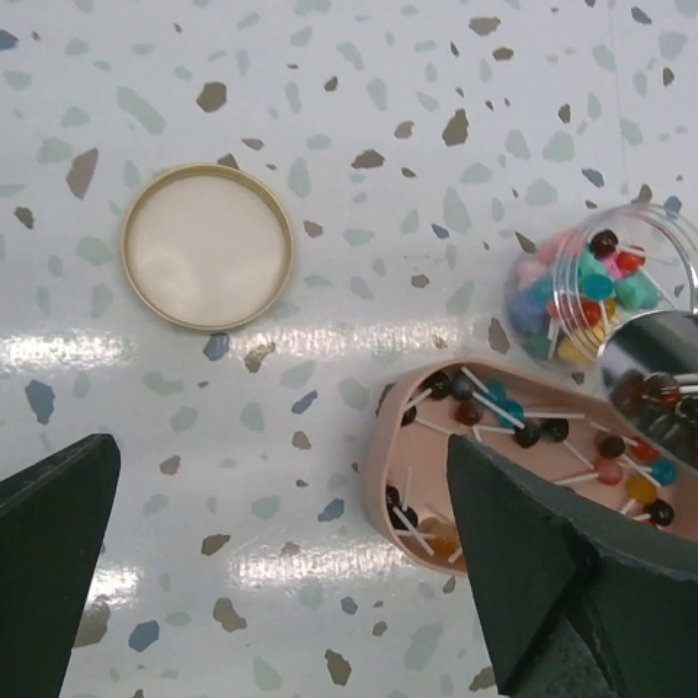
object width the round lid at [207, 239] - 86mm
